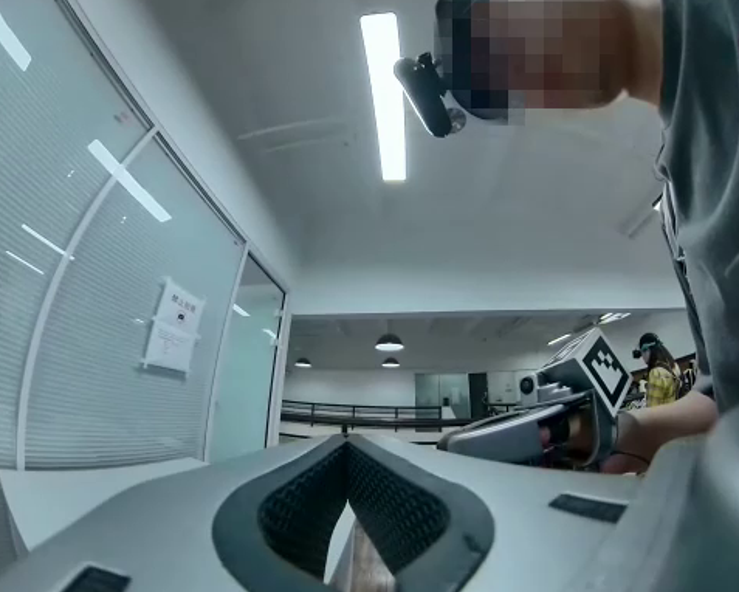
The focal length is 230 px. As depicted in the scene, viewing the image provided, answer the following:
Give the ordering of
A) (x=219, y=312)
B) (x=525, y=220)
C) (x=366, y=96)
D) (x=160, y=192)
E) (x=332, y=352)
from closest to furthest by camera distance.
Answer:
(x=160, y=192) < (x=219, y=312) < (x=366, y=96) < (x=525, y=220) < (x=332, y=352)

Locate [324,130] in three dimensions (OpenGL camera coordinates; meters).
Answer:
(-0.423, 1.672, -2.077)

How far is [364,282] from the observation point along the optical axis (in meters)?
2.820

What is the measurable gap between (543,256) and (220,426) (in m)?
3.945

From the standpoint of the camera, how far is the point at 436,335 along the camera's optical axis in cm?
615.8

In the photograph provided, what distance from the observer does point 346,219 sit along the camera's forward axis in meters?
3.249

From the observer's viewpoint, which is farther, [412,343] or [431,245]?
[412,343]

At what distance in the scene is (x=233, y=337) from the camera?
1649mm

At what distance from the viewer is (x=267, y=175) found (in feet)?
7.047

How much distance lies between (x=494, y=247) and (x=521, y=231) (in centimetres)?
53.8

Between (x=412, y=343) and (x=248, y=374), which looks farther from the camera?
(x=412, y=343)

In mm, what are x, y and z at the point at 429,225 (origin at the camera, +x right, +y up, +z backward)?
(821, 957, -3094)

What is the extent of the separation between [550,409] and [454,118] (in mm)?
1803

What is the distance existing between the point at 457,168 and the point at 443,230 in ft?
2.636

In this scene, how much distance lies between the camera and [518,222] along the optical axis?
2.995 metres

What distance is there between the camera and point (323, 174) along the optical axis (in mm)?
2598

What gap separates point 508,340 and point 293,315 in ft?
19.723

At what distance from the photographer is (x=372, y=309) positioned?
267.1cm

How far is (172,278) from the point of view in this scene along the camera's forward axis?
106.2cm

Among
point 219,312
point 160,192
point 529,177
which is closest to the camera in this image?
point 160,192

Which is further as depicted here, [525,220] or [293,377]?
[293,377]

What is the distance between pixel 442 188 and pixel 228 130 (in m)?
2.461

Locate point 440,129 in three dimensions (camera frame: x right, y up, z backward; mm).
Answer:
(78, 178, -219)
